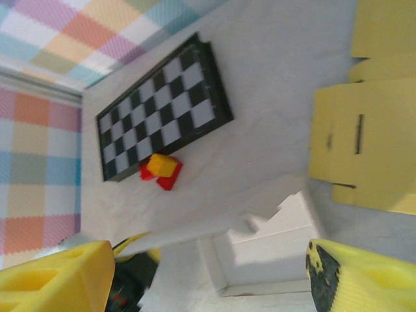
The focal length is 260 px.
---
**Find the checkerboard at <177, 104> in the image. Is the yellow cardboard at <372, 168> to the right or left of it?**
Right

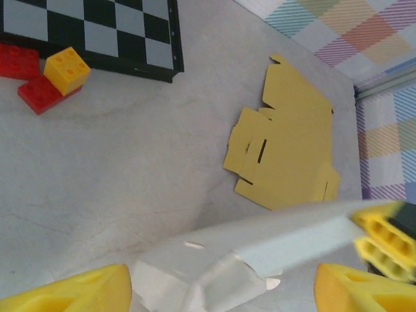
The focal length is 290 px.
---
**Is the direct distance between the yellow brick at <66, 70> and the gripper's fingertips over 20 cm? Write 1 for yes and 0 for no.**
1

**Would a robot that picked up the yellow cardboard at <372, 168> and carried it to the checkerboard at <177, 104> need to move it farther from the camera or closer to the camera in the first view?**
Farther

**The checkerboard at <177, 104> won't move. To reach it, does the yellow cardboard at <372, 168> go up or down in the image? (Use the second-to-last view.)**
Up

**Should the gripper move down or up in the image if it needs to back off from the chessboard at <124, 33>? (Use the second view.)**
Down

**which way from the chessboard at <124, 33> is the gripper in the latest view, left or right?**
Right

